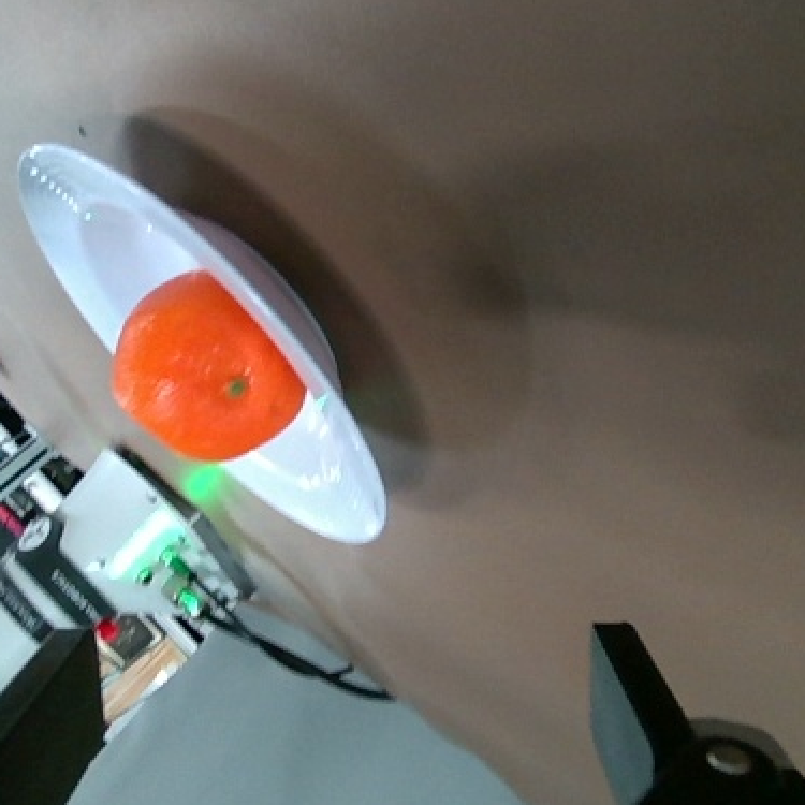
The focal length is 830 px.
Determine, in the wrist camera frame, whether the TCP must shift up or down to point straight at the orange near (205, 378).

Up

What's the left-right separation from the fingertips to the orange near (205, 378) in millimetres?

Left 59 millimeters

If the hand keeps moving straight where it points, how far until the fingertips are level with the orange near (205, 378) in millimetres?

139 millimeters

